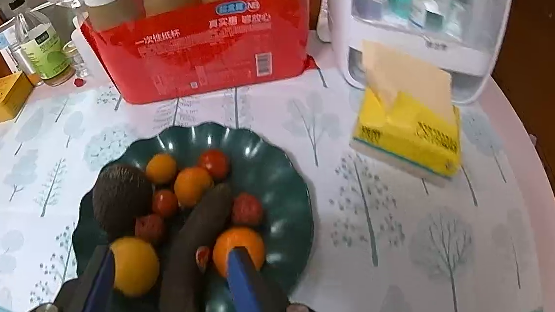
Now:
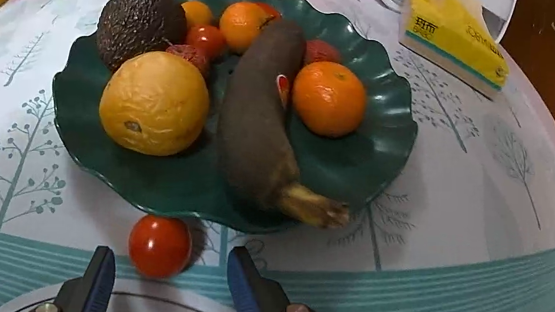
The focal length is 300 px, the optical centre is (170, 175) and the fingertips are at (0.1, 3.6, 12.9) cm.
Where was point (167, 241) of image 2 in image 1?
out of view
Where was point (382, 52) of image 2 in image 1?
[304, 196]
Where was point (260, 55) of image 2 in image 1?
[189, 234]
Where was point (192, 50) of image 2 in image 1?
[152, 221]
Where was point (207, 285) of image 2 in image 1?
out of view
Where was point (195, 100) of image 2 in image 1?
[146, 274]
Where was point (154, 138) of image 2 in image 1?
[127, 290]
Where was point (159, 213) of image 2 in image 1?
out of view
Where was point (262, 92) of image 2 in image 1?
[184, 268]
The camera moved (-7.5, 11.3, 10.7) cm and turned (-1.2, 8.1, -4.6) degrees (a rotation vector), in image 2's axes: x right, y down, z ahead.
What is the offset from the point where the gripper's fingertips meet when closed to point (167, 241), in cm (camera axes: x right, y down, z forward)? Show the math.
Match in image 1: out of view, so can't triangulate
Depth by eye ≈ 11.7 cm
Right of the camera = (x − centre x) × depth ÷ focal length = (167 − 170) × 11.7 ÷ 300 = -0.1 cm
Down from the camera = (y − centre y) × depth ÷ focal length = (241 − 175) × 11.7 ÷ 300 = 2.6 cm
Offset = (right, down, depth) − fingertips = (-0.1, 2.6, 11.7) − (0.1, 3.6, 12.9) = (-0.2, -1.0, -1.2) cm
Between the fingers? maybe
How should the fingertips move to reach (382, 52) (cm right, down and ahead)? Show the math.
Match in image 1: (304, 196)
Lens distortion: too large to triangulate
Depth by eye ≈ 17.1 cm
Right of the camera ≈ 16.1 cm
Down from the camera ≈ -9.4 cm
Offset = (right, down, depth) − fingertips = (16.1, -9.4, 17.1) − (0.1, 3.6, 12.9) = (16.0, -13.0, 4.2) cm
Between the fingers? no
